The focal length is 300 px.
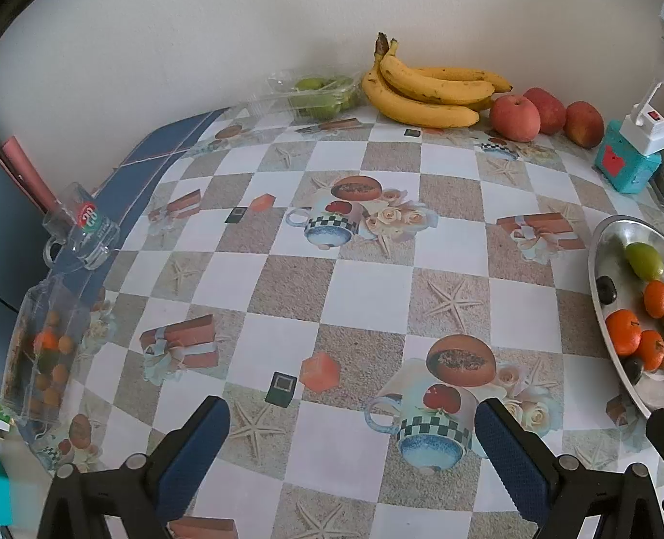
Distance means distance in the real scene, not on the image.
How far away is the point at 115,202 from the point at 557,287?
2.125ft

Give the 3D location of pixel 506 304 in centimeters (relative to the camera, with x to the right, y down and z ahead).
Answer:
(14.0, 2.5, 20.7)

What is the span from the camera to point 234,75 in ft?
1.572

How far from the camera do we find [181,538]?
0.135 m

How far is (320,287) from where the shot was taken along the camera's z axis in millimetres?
245

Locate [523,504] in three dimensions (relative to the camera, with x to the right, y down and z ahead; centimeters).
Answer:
(5.6, 6.6, 5.2)

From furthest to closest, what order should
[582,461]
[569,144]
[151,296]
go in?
[569,144] → [151,296] → [582,461]

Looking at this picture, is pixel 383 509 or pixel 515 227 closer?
pixel 383 509

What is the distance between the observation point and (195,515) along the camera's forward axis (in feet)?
0.492

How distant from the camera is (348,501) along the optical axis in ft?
0.489

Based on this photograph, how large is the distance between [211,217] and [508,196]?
330mm

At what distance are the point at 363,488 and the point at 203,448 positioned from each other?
0.129 metres

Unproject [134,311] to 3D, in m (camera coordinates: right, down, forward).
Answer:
(-0.220, 0.038, 0.273)

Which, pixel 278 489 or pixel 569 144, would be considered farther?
pixel 569 144

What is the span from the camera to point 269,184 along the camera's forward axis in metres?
0.337

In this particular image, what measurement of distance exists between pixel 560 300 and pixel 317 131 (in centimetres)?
35.9

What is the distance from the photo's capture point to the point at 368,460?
0.536ft

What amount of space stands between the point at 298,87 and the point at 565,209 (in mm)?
444

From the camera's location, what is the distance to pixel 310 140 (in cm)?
37.3

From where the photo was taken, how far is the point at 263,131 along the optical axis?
42.0 cm

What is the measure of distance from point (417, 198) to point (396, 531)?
0.938ft

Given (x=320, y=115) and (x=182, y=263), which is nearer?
(x=182, y=263)

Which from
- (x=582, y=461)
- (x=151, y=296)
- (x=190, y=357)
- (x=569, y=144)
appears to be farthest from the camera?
(x=569, y=144)
